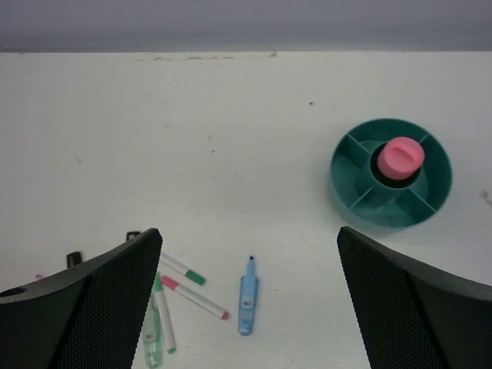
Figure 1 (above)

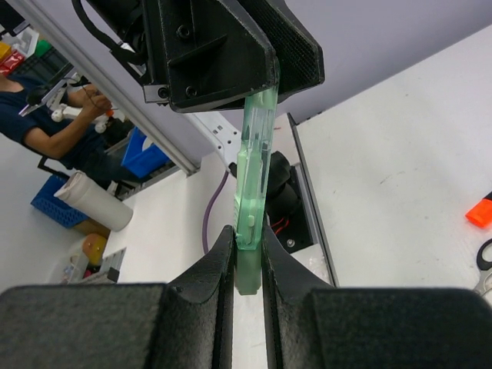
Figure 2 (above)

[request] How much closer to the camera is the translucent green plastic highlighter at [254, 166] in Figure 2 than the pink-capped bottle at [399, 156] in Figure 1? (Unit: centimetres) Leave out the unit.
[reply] 21.1
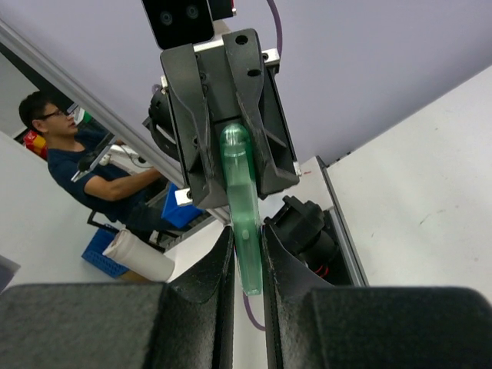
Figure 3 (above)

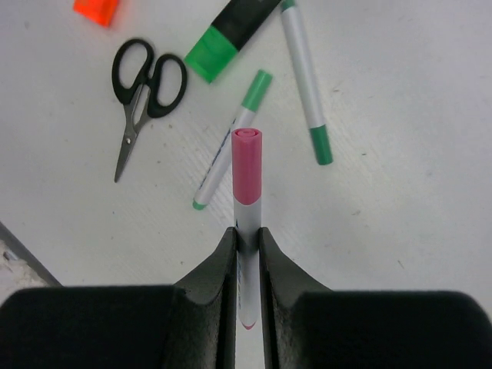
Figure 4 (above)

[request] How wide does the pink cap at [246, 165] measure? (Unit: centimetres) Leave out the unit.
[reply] 1.2
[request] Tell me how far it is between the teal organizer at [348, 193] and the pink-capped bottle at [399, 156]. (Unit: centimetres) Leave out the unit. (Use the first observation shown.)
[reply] 10.7
